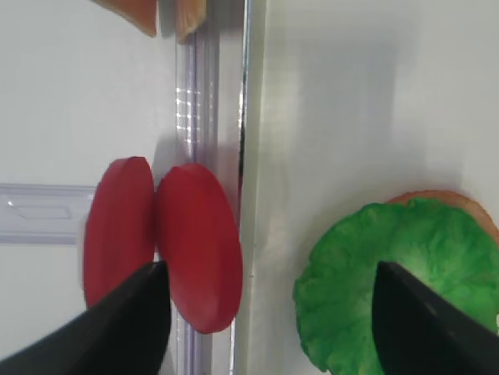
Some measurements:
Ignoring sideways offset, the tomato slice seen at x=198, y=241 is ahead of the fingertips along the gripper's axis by 5.1 cm.
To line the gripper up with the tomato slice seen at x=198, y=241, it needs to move 3.1 cm left.
